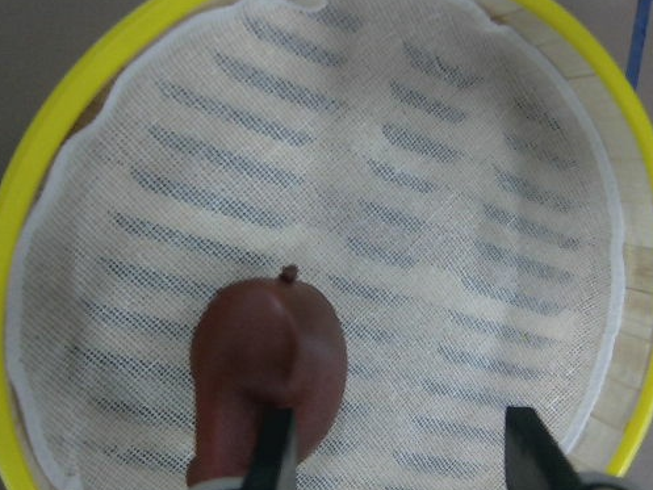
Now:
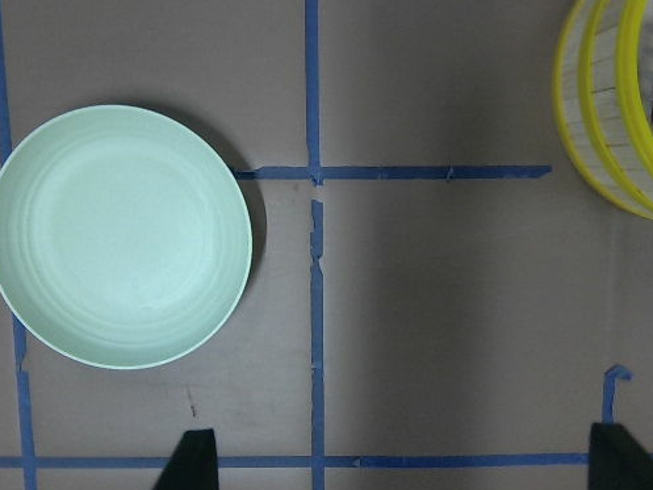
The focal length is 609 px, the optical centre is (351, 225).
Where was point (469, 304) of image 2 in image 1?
out of view
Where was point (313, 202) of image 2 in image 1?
out of view
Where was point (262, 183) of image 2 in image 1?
out of view
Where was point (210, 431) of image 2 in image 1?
on the gripper
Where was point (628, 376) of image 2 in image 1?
out of view
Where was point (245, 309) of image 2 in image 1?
out of view
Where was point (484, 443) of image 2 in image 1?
out of view
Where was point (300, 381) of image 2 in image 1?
out of view
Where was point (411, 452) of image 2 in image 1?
out of view
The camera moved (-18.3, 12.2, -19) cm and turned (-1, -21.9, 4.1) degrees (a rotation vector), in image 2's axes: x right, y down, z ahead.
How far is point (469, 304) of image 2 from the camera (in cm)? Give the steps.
In image 1: out of view, so can't triangulate
Depth ≈ 49.5 cm
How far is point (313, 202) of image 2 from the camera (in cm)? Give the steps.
In image 1: out of view, so can't triangulate
Depth ≈ 48.4 cm
